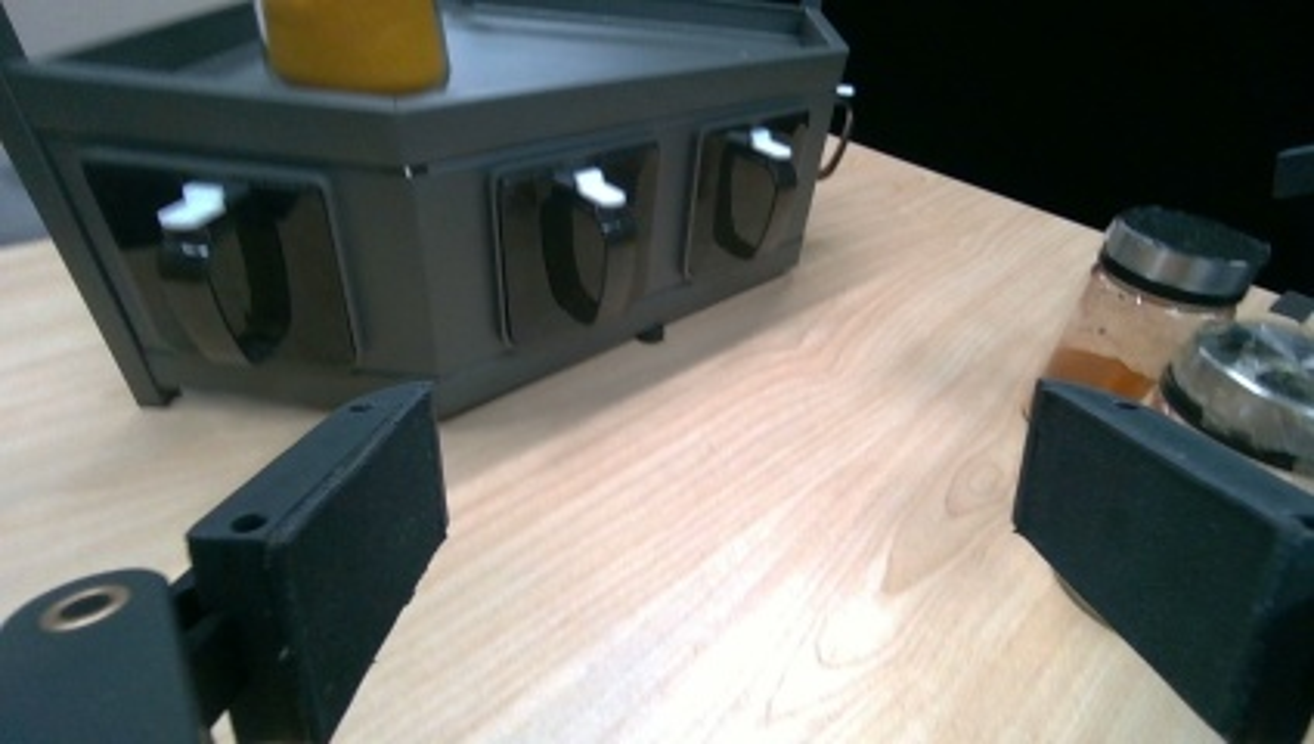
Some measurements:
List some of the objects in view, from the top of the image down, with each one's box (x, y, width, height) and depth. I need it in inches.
yellow container: [257, 0, 192, 93]; 8.8 in
glass spice jar: [1041, 208, 230, 192]; 10.7 in
glass spice jar: [1153, 319, 161, 171]; 7.6 in

